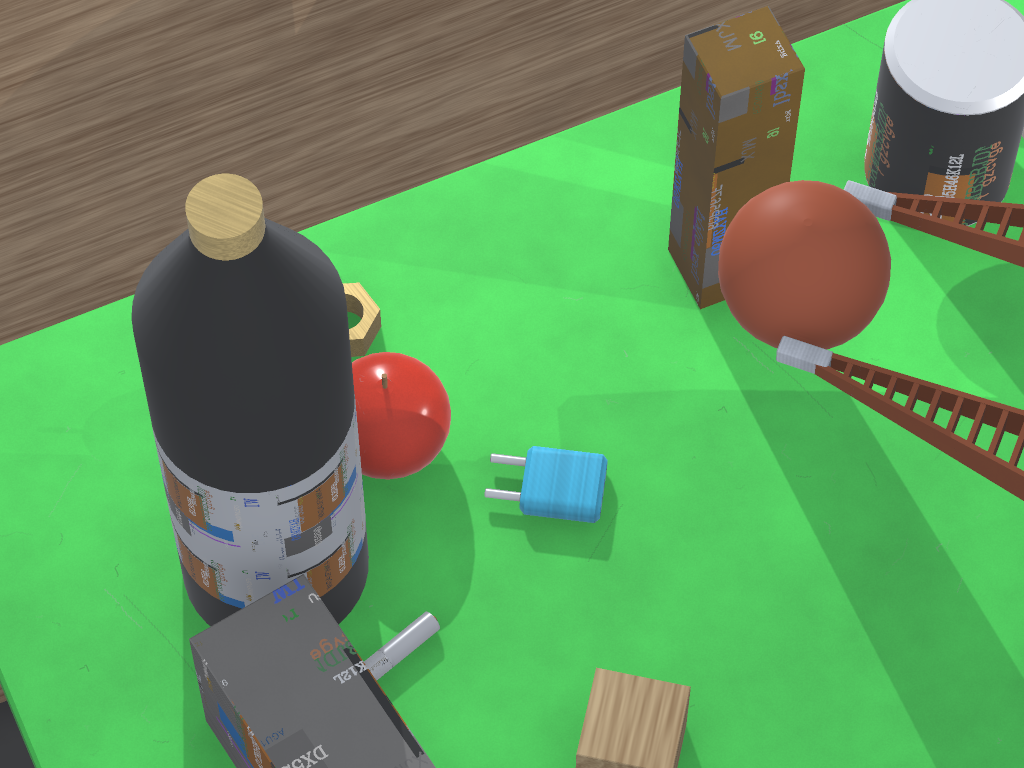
**Work out how far pixel x=938, y=75 is from the ball seen at x=804, y=265.
(A) 0.10 m
(B) 0.61 m
(C) 0.19 m
(D) 0.34 m**
D

**Out of the ball seen at x=804, y=265 and pixel x=314, y=612, which is closer in?
(A) pixel x=314, y=612
(B) the ball seen at x=804, y=265**
B

**Can you tell if the can seen at x=948, y=101 is more than 2.8 m away from the camera?
(A) No
(B) Yes**
A

**Looking at this photo, what's the depth of the battery seen at x=402, y=645?
(A) 0.76 m
(B) 5.64 m
(C) 1.48 m
(D) 2.89 m**
C

**Could you check which is nearer to the camera, the bottle seen at x=252, y=406 or pixel x=823, y=123?
(A) the bottle seen at x=252, y=406
(B) pixel x=823, y=123**
A

**Tell me how far into the scene pixel x=918, y=101 sits, measured from the camera.
(A) 0.91 m
(B) 1.51 m
(C) 4.17 m
(D) 2.51 m**
B

**Give me the depth of pixel x=353, y=448.
(A) 0.33 m
(B) 0.86 m
(C) 0.54 m
(D) 1.39 m**
D

